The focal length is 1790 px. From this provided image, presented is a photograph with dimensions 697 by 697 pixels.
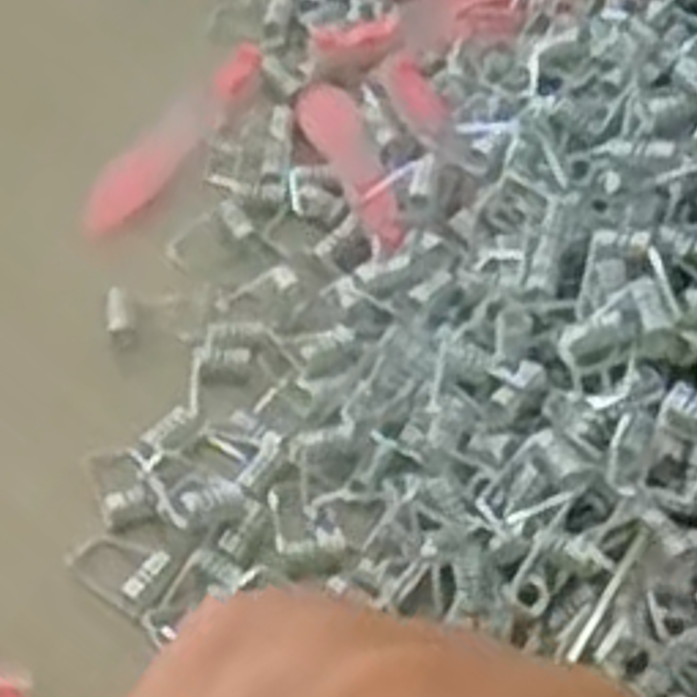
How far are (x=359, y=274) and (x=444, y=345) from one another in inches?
1.48

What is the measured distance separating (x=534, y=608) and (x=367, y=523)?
4.3 cm

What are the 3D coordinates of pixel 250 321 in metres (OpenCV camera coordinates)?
(-0.024, -0.007, 0.437)

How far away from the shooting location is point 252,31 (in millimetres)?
518

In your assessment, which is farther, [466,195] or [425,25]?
[425,25]

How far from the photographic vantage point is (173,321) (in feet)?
1.427

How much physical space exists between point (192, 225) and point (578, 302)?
0.365 ft

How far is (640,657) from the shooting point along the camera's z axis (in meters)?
0.359

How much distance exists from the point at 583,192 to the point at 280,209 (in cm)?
8.4

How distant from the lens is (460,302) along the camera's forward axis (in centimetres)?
41.1

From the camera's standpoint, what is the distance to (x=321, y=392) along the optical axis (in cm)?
41.3

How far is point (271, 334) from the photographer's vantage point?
0.429 m

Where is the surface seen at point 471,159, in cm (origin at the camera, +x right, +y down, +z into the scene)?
(2.9, -4.5, 43.6)

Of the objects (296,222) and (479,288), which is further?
(296,222)

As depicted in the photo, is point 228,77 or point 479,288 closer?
point 479,288

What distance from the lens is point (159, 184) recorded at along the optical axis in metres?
0.470

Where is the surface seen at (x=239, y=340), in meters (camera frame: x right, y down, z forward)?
(-0.026, -0.002, 0.425)

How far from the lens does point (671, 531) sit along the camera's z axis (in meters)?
0.366

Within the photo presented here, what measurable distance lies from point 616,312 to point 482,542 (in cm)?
5.7

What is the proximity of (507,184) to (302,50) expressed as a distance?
0.340 feet

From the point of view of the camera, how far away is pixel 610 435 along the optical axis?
14.69 inches
